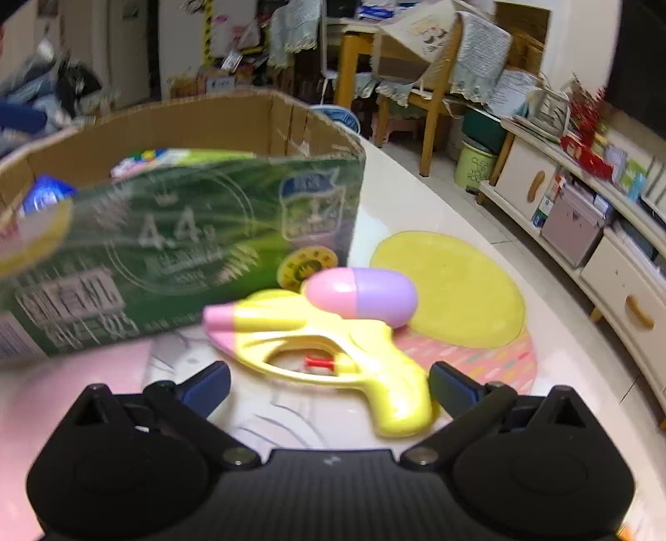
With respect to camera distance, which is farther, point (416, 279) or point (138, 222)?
point (416, 279)

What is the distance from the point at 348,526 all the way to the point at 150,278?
5.20 inches

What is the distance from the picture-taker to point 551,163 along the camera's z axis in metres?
0.83

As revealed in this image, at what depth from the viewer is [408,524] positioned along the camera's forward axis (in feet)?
0.13

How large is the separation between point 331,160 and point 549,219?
1.10m

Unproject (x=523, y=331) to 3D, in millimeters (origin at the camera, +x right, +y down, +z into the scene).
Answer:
(144, 30, 201)

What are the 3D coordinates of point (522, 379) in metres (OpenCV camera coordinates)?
(0.126, 0.059, 0.173)

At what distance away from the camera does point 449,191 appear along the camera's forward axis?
1290 millimetres

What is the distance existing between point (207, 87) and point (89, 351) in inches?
135.45

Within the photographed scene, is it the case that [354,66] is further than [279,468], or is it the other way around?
[354,66]

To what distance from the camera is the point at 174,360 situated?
159 mm

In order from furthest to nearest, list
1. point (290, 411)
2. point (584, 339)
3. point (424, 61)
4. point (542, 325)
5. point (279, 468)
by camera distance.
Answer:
point (424, 61) → point (584, 339) → point (542, 325) → point (290, 411) → point (279, 468)

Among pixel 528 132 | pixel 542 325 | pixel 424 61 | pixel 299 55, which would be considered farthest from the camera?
pixel 299 55

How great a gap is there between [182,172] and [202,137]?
21.1 centimetres

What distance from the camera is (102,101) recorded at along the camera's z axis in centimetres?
175.6

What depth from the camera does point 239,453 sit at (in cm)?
5.7

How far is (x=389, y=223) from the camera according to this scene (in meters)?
0.28

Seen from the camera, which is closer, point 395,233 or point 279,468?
point 279,468

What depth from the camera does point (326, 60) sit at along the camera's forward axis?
1.25 m

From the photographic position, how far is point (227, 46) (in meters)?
2.29

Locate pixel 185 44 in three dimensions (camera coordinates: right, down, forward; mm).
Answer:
(-1623, -2712, 2278)

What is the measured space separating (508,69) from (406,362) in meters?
1.61

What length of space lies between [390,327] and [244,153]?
0.24m
